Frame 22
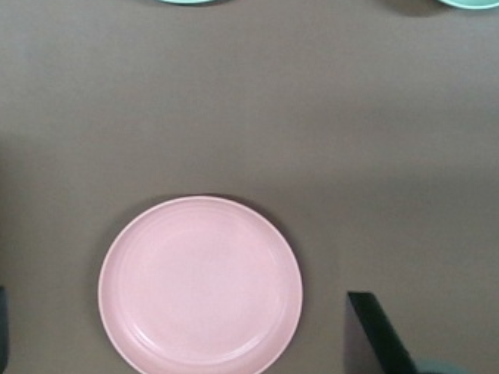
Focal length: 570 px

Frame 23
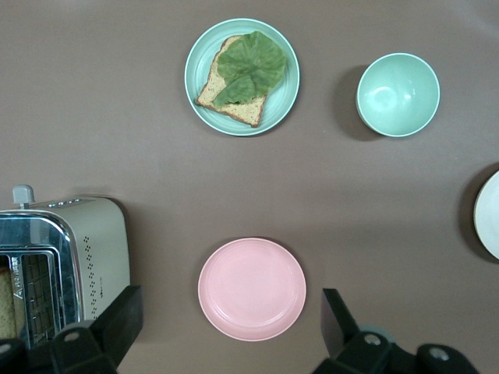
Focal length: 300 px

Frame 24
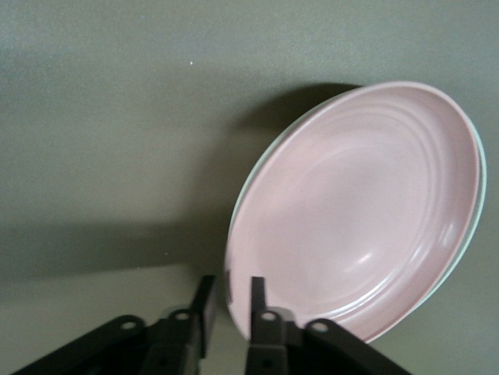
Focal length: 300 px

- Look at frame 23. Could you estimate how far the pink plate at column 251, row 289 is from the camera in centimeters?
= 57.2
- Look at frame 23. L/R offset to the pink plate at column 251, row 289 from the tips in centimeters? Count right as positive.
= 0.9
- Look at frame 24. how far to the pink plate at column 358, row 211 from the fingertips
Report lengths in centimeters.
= 10.6
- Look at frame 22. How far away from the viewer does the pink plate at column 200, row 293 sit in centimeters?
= 57.2
